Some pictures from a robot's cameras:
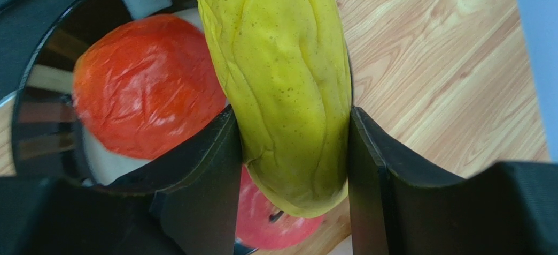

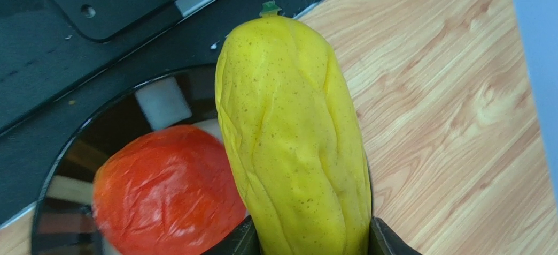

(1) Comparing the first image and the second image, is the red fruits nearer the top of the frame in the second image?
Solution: no
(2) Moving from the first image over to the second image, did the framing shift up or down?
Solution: up
